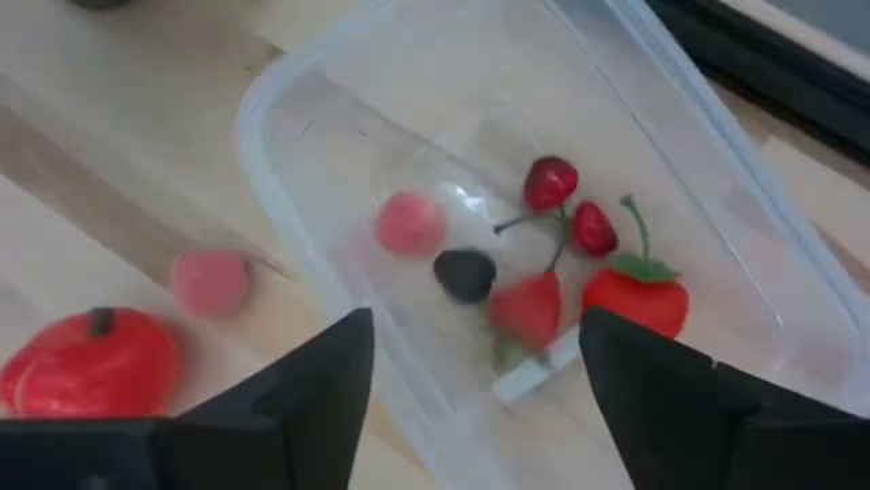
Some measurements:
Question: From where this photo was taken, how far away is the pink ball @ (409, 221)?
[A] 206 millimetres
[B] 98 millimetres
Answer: A

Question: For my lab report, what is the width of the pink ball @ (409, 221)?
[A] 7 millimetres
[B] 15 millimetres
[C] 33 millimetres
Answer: C

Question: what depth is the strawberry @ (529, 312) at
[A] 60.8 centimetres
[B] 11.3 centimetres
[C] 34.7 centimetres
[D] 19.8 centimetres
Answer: D

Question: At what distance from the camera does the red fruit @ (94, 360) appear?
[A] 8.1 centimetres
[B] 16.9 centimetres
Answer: B

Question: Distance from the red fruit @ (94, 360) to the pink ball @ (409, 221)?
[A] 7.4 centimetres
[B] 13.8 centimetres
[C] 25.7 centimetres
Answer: B

